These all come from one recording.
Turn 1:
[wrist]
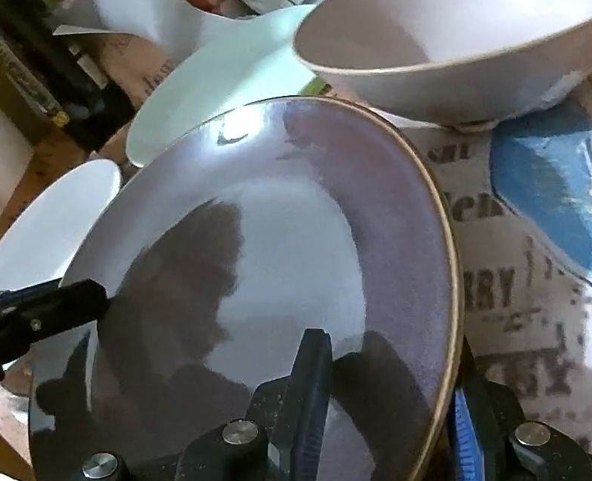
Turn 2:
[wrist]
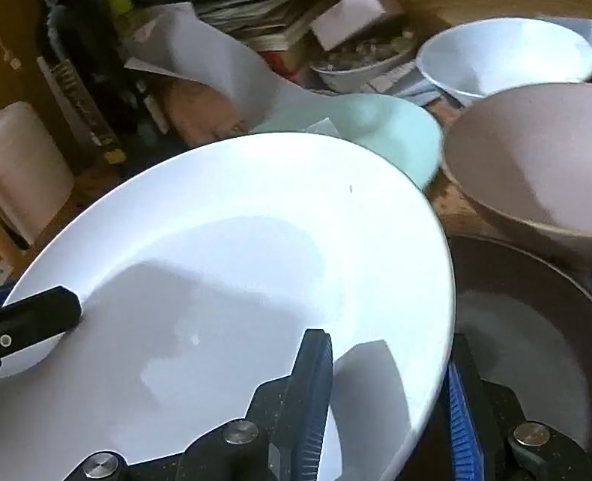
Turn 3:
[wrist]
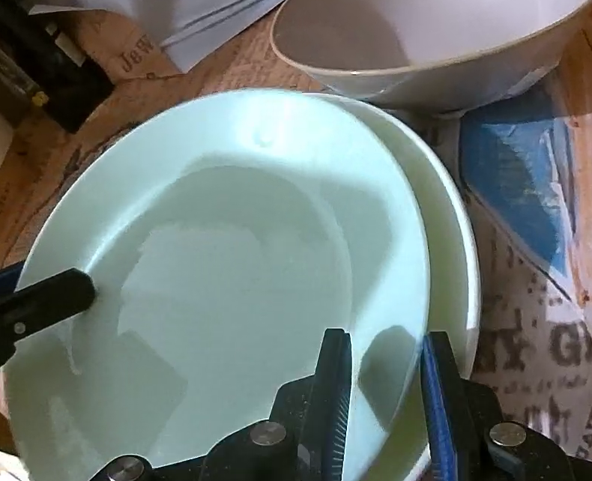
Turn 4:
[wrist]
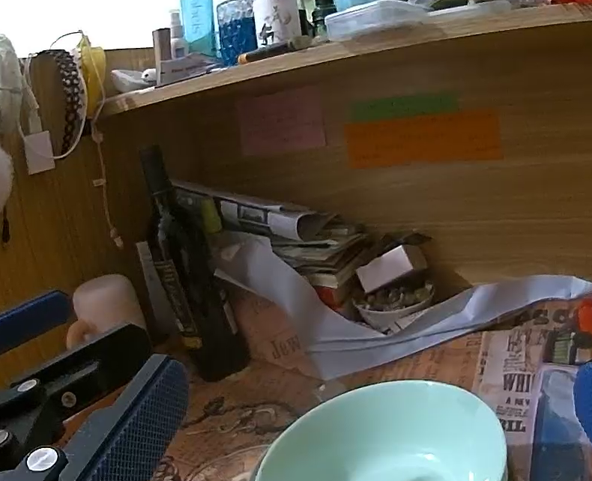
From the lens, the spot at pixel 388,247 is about 573 mm away.
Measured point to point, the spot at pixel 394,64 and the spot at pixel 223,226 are 304 mm apart.
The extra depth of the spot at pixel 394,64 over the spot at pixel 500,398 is 152 mm.
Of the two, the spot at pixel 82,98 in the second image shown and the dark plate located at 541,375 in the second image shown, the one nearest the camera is the dark plate located at 541,375 in the second image shown.
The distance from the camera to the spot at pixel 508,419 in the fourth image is 360 mm.
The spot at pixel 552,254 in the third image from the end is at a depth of 193 mm.
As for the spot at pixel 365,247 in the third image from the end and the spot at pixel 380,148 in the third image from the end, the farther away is the spot at pixel 380,148 in the third image from the end.
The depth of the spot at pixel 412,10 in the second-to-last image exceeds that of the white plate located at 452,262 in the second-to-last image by 113 mm.
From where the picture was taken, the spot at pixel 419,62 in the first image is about 236 mm away.
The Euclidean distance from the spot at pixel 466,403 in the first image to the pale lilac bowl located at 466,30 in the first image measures 218 mm.
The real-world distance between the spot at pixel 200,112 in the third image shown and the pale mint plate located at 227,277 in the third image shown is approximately 76 mm.
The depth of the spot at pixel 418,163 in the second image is 315 mm.
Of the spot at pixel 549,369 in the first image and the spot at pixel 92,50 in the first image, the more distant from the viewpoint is the spot at pixel 92,50 in the first image.
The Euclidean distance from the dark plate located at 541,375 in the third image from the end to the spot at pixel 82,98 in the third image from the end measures 403 mm.
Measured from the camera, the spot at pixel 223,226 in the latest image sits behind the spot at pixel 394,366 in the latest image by 112 mm.
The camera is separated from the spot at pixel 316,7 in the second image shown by 408 mm.
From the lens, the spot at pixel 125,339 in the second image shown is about 174 mm away.
